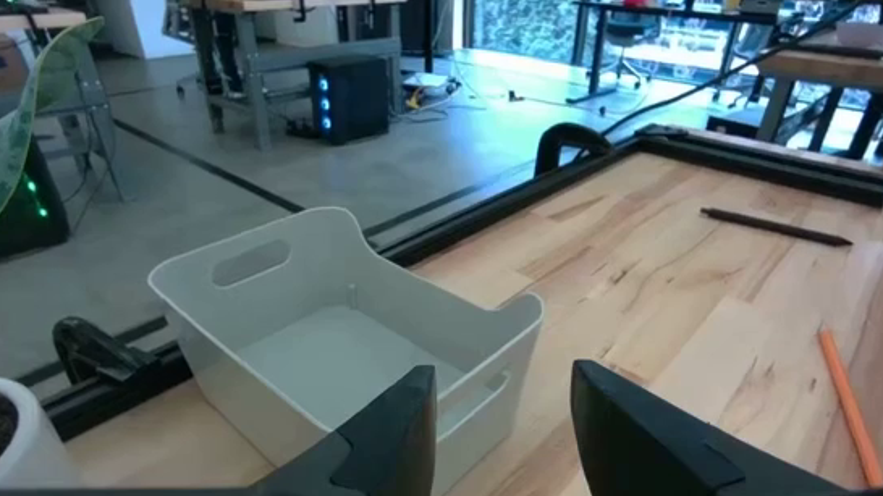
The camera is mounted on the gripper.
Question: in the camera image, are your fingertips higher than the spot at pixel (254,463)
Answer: yes

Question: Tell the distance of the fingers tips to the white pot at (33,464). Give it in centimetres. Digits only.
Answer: 19.8

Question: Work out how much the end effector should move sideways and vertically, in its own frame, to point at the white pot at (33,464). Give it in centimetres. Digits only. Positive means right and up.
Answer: (-17.1, -7.4)

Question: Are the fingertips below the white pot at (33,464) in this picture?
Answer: no

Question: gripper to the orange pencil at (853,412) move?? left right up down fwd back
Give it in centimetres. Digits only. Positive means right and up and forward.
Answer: (+23.9, -12.5, +18.3)

